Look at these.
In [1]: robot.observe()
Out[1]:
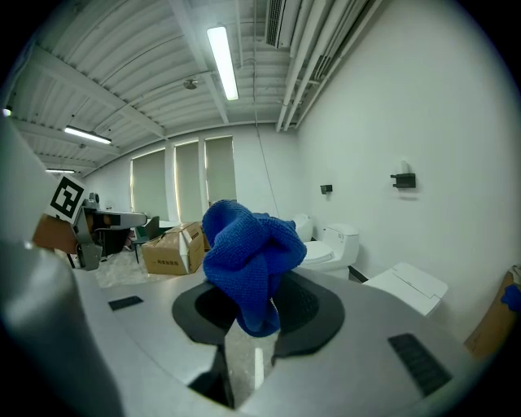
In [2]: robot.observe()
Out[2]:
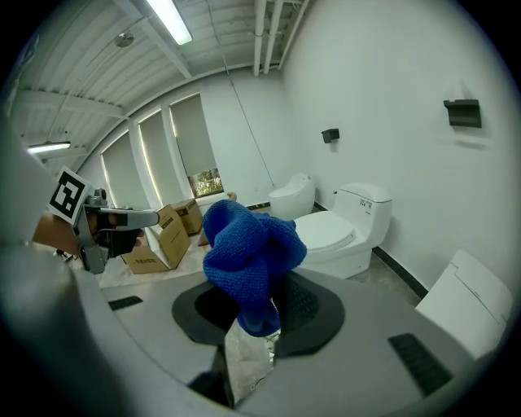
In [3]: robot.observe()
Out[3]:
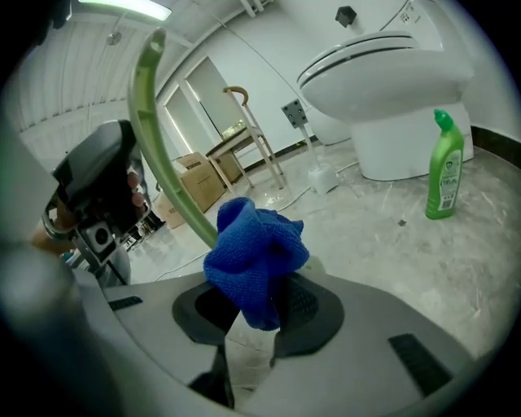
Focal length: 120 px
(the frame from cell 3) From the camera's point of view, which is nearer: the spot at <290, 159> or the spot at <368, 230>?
The spot at <368, 230>.
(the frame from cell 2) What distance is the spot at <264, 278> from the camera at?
0.07 m.
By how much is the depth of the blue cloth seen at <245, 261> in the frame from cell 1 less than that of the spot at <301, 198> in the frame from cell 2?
1.43 m.
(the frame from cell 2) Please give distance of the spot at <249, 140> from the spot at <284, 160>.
0.69 m.
